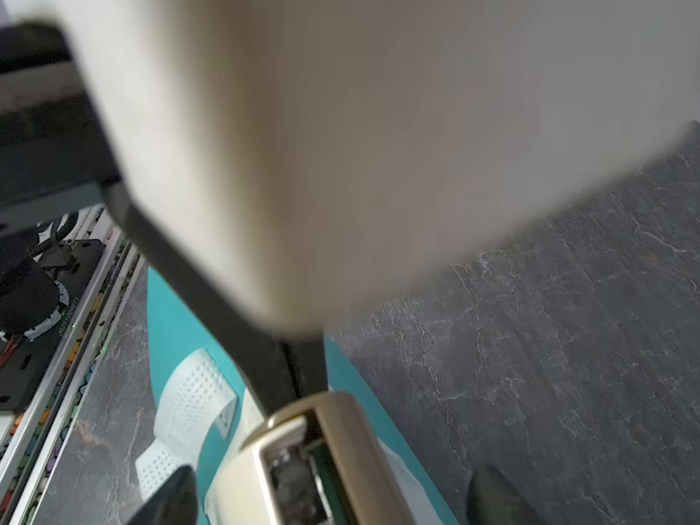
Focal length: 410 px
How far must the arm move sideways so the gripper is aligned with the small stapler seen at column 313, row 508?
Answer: Left 4 millimetres.
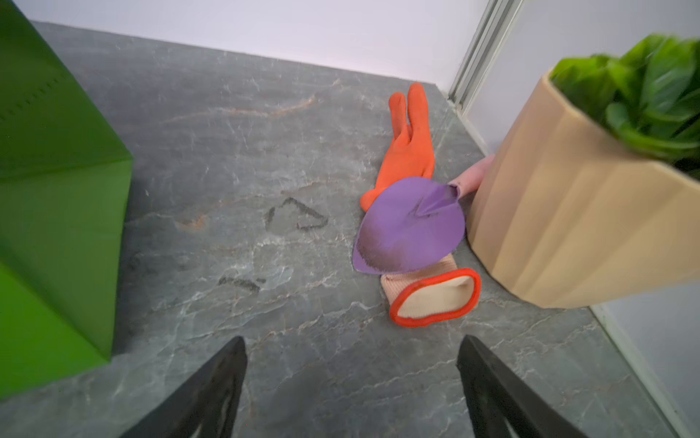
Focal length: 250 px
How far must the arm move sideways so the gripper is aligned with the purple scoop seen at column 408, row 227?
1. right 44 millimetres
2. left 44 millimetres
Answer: 1.
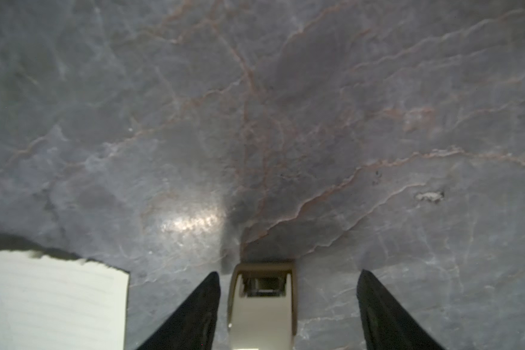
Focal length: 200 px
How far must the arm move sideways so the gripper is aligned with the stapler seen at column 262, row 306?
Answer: Left 10 millimetres.
